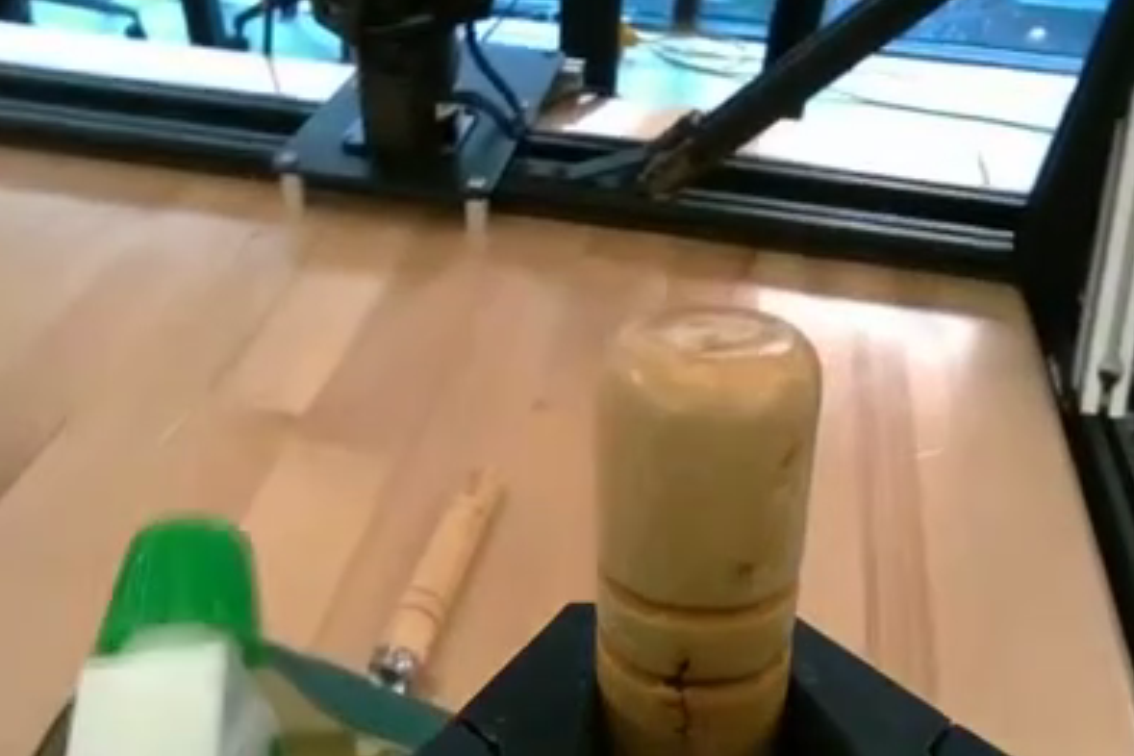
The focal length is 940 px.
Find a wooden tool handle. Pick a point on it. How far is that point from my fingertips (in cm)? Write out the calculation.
Where the fingertips would meet: pixel (669, 645), depth ~ 11.0 cm
Wooden tool handle: pixel (711, 388), depth ~ 6.5 cm
Ahead = object depth - fingertip depth = 6.5 - 11.0 = -4.5 cm
Right of the fingertips ~ -0.1 cm
Down from the fingertips ~ -2.6 cm
Distance = sqrt(ahead**2 + right**2 + down**2) = sqrt((-4.5)**2 + (-0.1)**2 + (-2.6)**2) = 5.2 cm
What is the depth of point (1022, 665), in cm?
32.9
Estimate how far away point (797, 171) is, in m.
0.54
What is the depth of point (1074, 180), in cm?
46.2
